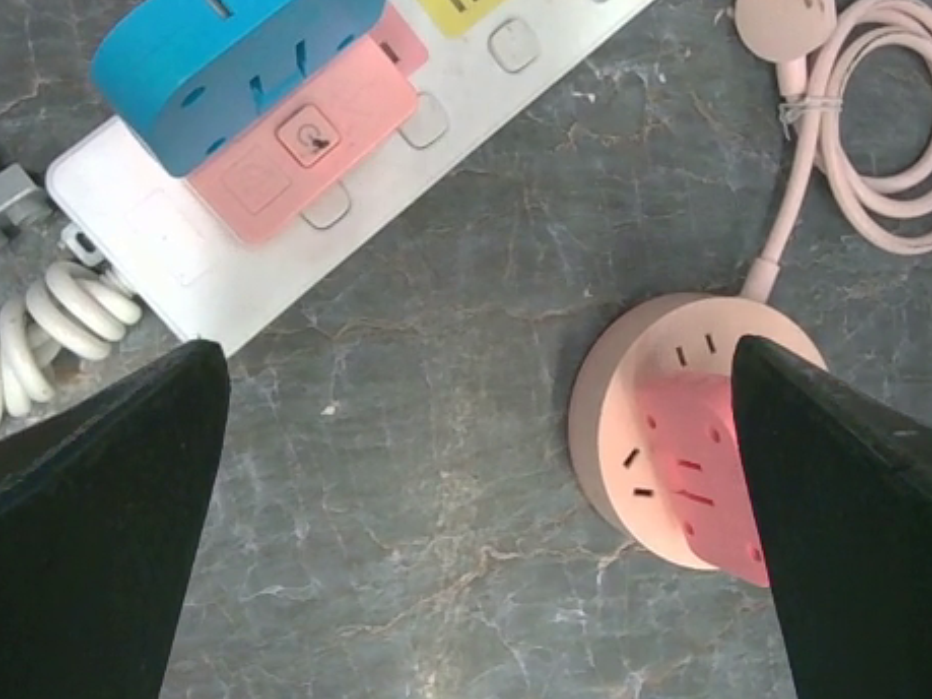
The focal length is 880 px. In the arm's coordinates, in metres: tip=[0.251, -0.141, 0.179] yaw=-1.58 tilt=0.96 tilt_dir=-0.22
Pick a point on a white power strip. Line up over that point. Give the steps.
White power strip: at (218, 285)
Where the gripper would land: (342, 325)
Error right in the image ~ -0.042 m
Error up in the image ~ 0.014 m
Image right, in the arm's axes = (cos(yaw), sin(yaw)) = (cos(-1.58), sin(-1.58)) = (-0.009, -1.000)
Image up, in the arm's axes = (-sin(yaw), cos(yaw)) = (1.000, -0.009)
Move = error right * image right + error up * image up = -0.042 * (-0.009, -1.000) + 0.014 * (1.000, -0.009) = (0.014, 0.042) m
Target = tip + move = (0.251, -0.141) + (0.014, 0.042) = (0.265, -0.099) m
Distance to move = sqrt(0.014**2 + 0.042**2) = 0.044 m
Lined up to begin with (within 0.02 m)? 0.044 >= 0.02, so no
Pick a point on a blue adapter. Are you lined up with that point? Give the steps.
Blue adapter: at (254, 17)
Where the gripper would land: (342, 325)
Error right in the image ~ -0.036 m
Error up in the image ~ 0.063 m
Image right, in the arm's axes = (cos(yaw), sin(yaw)) = (cos(-1.58), sin(-1.58)) = (-0.009, -1.000)
Image up, in the arm's axes = (-sin(yaw), cos(yaw)) = (1.000, -0.009)
Move = error right * image right + error up * image up = -0.036 * (-0.009, -1.000) + 0.063 * (1.000, -0.009) = (0.063, 0.035) m
Target = tip + move = (0.251, -0.141) + (0.063, 0.035) = (0.314, -0.106) m
Distance to move = sqrt(0.063**2 + 0.035**2) = 0.072 m
Lined up (within 0.02 m)? 0.072 >= 0.02, so no
